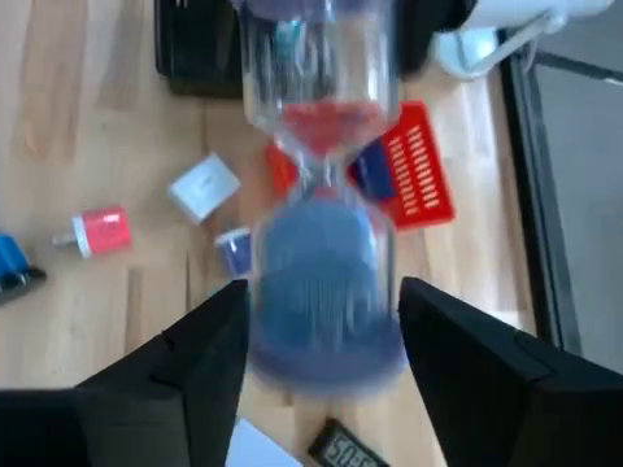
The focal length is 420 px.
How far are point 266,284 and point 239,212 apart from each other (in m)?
0.265

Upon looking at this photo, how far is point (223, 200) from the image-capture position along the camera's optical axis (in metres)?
0.335

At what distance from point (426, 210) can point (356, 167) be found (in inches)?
2.95

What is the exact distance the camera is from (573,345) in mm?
469

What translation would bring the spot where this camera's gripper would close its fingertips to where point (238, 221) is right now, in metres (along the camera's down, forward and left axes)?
(-0.028, 0.247, 0.068)

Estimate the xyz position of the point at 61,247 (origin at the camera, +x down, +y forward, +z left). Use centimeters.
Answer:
(1.0, 30.3, 18.5)

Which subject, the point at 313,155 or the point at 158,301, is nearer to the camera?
the point at 313,155

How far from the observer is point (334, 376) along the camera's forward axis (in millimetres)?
98

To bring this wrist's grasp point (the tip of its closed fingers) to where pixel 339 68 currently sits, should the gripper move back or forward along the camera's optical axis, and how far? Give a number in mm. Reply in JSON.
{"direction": "back", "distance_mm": 21}

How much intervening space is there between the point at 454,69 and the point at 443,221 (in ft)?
0.681

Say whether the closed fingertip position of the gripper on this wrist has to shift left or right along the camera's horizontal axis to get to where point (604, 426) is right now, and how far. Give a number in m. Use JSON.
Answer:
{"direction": "right", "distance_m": 0.027}

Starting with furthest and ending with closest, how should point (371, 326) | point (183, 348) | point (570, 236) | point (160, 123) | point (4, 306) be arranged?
point (570, 236) → point (160, 123) → point (4, 306) → point (371, 326) → point (183, 348)

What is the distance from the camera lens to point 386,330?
0.100 metres

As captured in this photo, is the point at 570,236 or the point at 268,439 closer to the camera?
the point at 268,439

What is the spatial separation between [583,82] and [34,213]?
7.265 ft

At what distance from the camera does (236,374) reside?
9.0cm

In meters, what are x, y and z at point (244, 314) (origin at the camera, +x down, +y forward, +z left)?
(0.018, 0.094, 0.015)

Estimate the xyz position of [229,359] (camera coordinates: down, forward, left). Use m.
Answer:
(0.025, 0.083, 0.016)

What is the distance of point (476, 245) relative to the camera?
449mm

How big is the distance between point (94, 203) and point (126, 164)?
0.131 feet

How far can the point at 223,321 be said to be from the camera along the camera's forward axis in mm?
80

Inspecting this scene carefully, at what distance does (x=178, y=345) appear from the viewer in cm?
6.9

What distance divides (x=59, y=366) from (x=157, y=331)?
0.228 ft

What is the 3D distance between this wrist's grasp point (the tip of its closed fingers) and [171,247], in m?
0.252

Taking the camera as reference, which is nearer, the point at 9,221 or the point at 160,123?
the point at 9,221

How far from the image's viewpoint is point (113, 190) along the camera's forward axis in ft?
1.061

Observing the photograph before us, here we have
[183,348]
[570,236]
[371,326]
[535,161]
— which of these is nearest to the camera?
[183,348]
